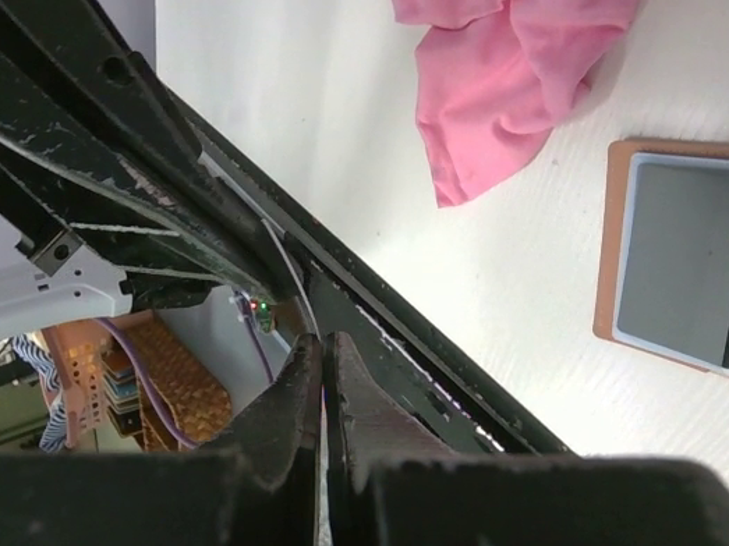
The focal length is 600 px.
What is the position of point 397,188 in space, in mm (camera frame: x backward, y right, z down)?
(-437, 24, -61)

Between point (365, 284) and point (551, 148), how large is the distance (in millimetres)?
209

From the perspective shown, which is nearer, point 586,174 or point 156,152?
point 156,152

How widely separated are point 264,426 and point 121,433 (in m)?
0.915

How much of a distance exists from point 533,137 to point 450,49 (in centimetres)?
6.8

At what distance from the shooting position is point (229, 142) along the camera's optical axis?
63.2 cm

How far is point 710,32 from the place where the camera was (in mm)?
257

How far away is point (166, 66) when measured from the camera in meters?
0.712

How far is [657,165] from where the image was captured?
0.913ft

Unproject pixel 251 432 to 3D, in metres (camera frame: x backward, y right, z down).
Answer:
(-0.084, -0.016, 0.022)

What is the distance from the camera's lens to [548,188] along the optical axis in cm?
33.7

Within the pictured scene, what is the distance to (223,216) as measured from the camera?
6.99 inches

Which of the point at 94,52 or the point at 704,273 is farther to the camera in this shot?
the point at 704,273

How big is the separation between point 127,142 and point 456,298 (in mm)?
281

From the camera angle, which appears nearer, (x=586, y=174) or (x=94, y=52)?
(x=94, y=52)

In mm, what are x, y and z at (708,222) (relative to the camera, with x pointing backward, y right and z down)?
(-267, 148, -22)

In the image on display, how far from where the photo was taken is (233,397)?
78.2 centimetres

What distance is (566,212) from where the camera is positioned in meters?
0.331

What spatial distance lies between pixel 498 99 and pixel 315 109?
7.79 inches

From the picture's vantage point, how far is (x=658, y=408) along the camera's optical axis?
317 millimetres

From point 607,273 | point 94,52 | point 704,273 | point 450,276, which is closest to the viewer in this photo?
point 94,52

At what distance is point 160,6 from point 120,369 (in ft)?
1.606

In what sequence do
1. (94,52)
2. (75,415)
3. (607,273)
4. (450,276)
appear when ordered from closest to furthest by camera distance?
(94,52) → (607,273) → (450,276) → (75,415)
